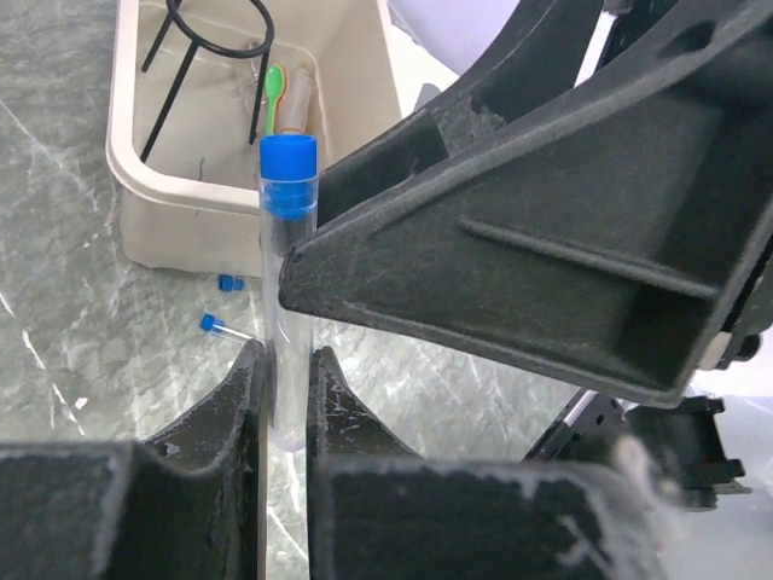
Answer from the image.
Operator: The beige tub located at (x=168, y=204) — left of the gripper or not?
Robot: yes
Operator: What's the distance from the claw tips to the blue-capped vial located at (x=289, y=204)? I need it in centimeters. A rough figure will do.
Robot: approximately 6 centimeters
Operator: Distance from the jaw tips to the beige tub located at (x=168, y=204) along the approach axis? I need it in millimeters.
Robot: approximately 154 millimeters
